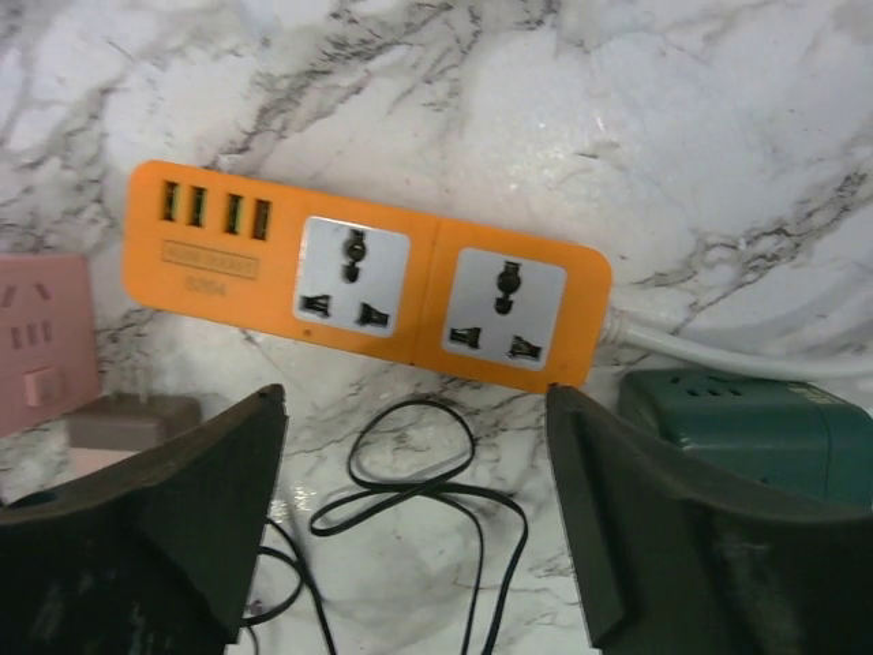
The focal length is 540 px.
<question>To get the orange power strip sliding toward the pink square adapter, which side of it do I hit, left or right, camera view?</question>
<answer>Right.</answer>
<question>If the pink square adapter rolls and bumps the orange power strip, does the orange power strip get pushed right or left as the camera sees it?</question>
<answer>Right.</answer>
